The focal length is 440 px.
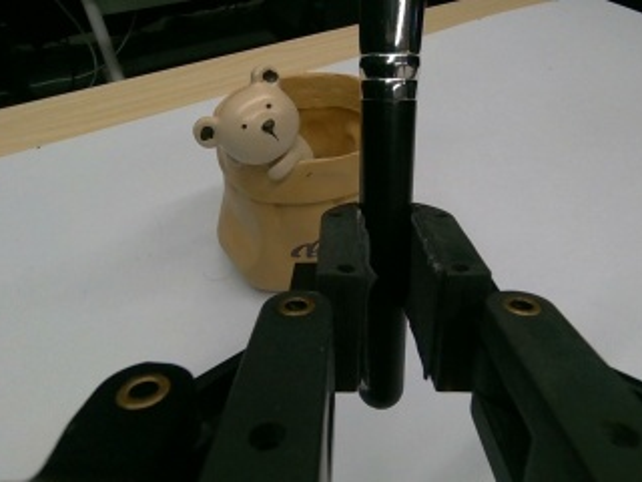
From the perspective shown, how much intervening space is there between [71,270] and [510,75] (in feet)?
1.143

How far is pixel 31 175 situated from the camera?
27.8 centimetres

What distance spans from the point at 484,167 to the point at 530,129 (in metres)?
0.064

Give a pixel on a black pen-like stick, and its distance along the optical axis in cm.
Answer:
[386,201], 9.1 cm

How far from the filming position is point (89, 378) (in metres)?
0.187

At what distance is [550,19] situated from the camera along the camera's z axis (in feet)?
1.429

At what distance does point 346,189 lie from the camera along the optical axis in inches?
6.86

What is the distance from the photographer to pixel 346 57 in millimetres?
384

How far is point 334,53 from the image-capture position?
0.394m

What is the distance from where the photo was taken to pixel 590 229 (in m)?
0.236

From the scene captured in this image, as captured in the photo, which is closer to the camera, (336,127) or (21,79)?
(336,127)

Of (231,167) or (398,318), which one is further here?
(231,167)

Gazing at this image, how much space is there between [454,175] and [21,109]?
342mm

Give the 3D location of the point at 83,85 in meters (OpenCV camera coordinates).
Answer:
(-0.819, -0.539, 1.569)

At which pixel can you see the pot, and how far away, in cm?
[275, 215], 17.8 cm

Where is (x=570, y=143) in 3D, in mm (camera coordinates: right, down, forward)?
(175, -68, 291)

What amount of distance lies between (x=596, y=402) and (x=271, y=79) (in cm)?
13.6

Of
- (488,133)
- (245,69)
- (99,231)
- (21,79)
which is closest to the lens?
(99,231)

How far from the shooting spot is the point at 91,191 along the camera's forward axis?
0.877ft
